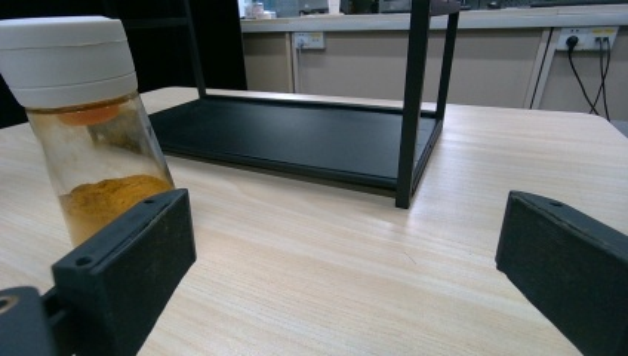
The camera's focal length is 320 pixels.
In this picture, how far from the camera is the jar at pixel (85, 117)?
6.6 in

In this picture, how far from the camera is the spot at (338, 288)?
8.0 in

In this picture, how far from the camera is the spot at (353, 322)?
7.1 in

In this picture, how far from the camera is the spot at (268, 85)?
74.5 in

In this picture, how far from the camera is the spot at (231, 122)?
19.7 in

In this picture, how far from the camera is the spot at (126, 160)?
7.3 in

